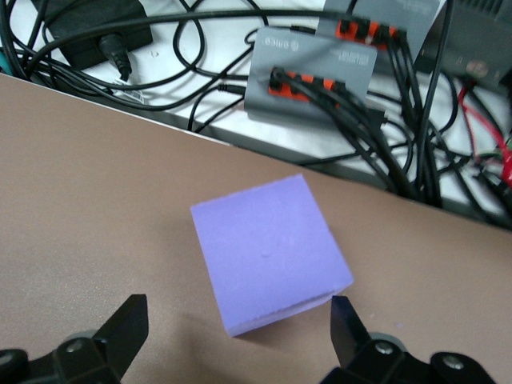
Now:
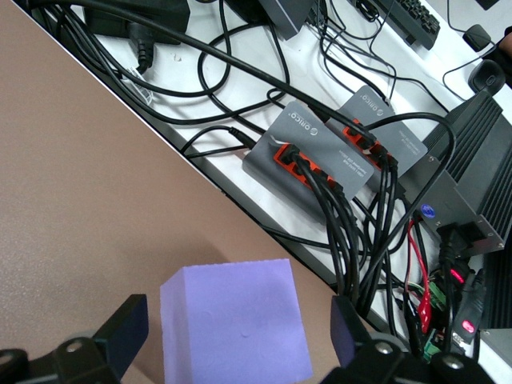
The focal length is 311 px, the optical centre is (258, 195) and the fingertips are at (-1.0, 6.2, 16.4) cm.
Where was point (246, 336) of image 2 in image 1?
[267, 255]
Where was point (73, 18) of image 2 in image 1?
[57, 65]
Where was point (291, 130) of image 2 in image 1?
[271, 56]
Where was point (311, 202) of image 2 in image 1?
[323, 116]
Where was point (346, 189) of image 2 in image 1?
[350, 84]
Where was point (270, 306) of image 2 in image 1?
[289, 222]
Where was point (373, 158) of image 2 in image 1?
[376, 42]
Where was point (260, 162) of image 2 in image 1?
[258, 102]
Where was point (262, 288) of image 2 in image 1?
[277, 208]
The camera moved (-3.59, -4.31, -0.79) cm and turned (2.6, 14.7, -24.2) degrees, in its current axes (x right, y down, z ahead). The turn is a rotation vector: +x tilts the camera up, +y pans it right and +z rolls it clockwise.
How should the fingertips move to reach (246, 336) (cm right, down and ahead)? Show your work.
Match in image 1: (267, 255)
Lens distortion: small
With the camera's turn undone = (267, 255) rotated by (-2.6, -14.7, 24.2) degrees = (158, 253)
Shift in x = 158 - 246 = -88 px
Pixels from centre = 158 - 258 = -100 px
Depth = (focal length * move right - pixels from centre * move ahead) / shift = (311 * (-3.59) - (-100) * (-0.79)) / (-88) = (-1116.49 - 79) / (-88) = -1195.49 / (-88) = 13.6 cm
Right of the camera = (x - centre x) * depth / focal length = (246 - 258) * 13.6 / 311 = -0.5 cm
Down from the camera = (y - centre y) * depth / focal length = (336 - 195) * 13.6 / 311 = 6.2 cm
From the fingertips = (right, down, depth) - fingertips = (-0.5, 6.2, 13.6) - (-1.0, 6.2, 16.4) = (0.5, 0.0, -2.8) cm
Is that point where the fingertips would close? maybe
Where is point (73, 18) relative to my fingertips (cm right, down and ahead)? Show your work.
Match in image 1: (57, 65)
Lens distortion: small
With the camera's turn undone = (57, 65) rotated by (-2.6, -14.7, 24.2) degrees = (19, -44)
Shift in y = -44 - 18 = -62 px
Pixels from centre = -44 - 195 = -239 px
Depth = (focal length * move down - pixels from centre * move ahead) / shift = (311 * (-4.31) - (-239) * (-0.79)) / (-62) = (-1340.41 - 188.81) / (-62) = -1529.22 / (-62) = 24.7 cm
Right of the camera ≈ -14.9 cm
Down from the camera ≈ -14.3 cm
From the fingertips = (right, down, depth) - fingertips = (-14.9, -14.3, 24.7) - (-1.0, 6.2, 16.4) = (-13.9, -20.5, 8.3) cm
Is that point where the fingertips would close? no
